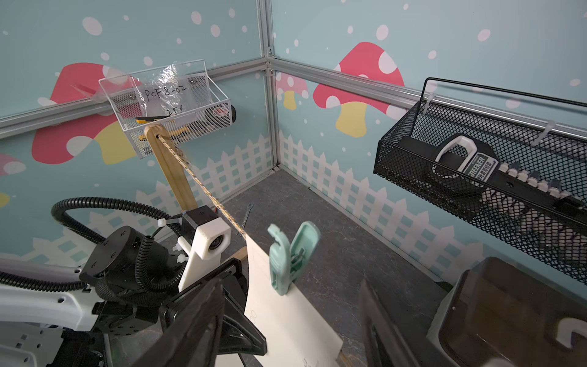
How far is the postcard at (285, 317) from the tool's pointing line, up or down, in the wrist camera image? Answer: 8.1 cm down
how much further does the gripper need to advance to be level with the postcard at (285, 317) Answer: 3.9 cm
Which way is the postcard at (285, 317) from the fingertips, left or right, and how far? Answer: 0.4 cm left
